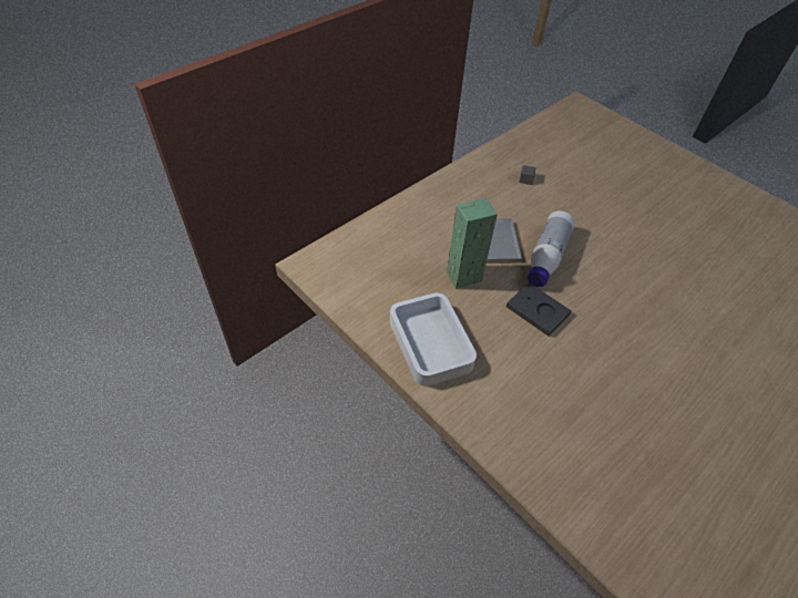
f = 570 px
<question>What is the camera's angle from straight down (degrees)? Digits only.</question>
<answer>39</answer>
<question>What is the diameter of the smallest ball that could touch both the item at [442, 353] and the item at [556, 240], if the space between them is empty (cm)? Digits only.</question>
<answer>13.3</answer>
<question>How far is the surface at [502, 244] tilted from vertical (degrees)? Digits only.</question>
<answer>90</answer>
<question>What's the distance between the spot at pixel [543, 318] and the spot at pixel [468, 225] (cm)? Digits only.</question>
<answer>18.0</answer>
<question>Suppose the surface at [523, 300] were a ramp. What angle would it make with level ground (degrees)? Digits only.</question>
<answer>1</answer>
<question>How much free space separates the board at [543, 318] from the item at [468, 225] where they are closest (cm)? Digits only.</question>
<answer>5.5</answer>
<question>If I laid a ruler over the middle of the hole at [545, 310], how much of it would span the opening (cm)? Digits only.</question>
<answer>2.7</answer>
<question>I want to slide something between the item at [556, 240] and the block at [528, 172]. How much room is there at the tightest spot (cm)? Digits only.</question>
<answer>10.6</answer>
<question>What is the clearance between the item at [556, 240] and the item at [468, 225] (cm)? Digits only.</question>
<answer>6.4</answer>
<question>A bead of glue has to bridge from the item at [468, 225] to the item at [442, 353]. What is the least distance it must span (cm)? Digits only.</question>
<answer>4.0</answer>
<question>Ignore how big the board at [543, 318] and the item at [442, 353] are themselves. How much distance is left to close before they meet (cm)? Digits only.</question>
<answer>8.7</answer>
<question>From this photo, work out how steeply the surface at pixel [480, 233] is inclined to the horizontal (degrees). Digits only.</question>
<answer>90</answer>
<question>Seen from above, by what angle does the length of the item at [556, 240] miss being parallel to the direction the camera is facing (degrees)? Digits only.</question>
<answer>22</answer>
